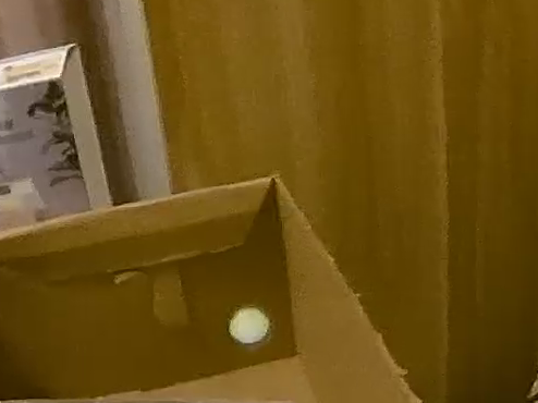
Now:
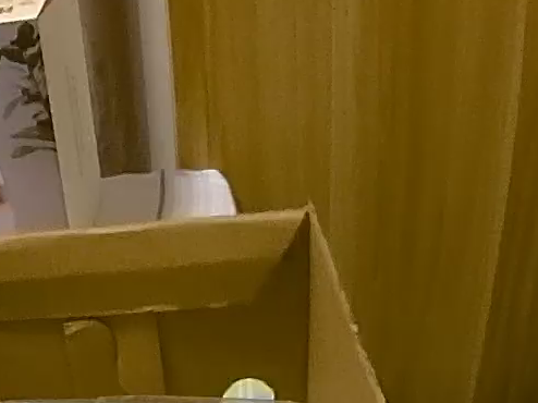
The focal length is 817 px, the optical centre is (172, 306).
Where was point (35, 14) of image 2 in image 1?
[58, 74]
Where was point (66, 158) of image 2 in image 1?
[90, 182]
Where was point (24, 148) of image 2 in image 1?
[58, 178]
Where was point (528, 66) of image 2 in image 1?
[448, 80]
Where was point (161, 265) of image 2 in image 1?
[179, 225]
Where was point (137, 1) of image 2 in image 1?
[115, 75]
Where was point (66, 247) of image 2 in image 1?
[113, 219]
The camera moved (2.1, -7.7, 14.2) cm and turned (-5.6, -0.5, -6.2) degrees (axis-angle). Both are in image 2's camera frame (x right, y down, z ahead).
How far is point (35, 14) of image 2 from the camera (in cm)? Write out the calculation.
Same point in image 1: (58, 74)
Lens distortion: too large to triangulate
Estimated depth ≈ 44.7 cm
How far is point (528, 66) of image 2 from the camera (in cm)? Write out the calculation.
Same point in image 1: (448, 80)
Lens distortion: too large to triangulate
Estimated depth ≈ 63.9 cm
